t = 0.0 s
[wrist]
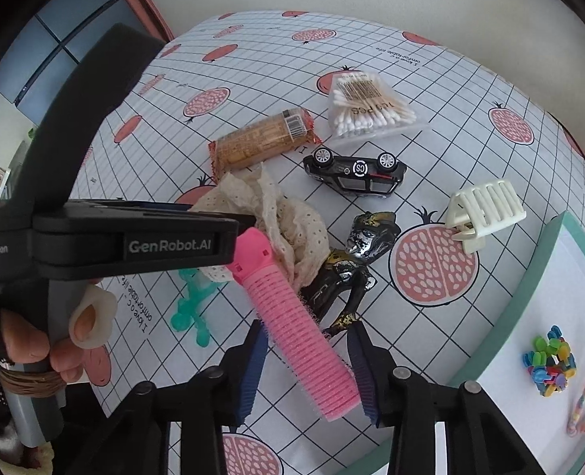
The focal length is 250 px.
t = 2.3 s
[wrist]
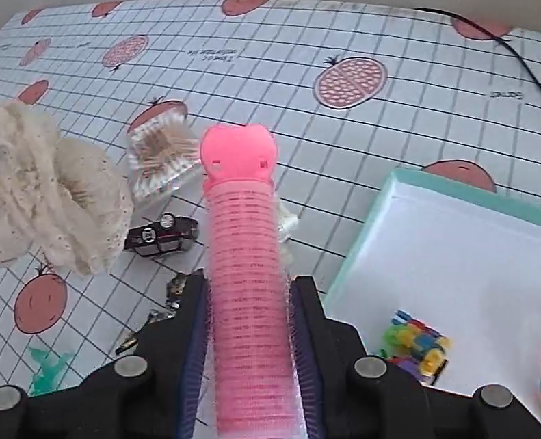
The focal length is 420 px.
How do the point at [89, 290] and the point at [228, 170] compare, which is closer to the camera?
the point at [228, 170]
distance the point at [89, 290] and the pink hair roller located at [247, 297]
~27.8 centimeters
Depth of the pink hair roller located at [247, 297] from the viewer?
~11.7 centimeters
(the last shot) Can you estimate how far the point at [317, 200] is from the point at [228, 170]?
~20.3 centimeters
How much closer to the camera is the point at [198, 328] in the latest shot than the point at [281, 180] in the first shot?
12.6 centimeters
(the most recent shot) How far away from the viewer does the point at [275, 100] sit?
~40.1 centimeters
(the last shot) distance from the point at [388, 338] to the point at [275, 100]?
~25.5 centimeters
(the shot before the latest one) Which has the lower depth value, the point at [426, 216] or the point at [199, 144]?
the point at [426, 216]
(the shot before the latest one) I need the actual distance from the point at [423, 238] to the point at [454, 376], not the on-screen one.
~11.6 centimeters
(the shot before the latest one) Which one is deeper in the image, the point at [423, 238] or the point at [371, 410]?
the point at [423, 238]
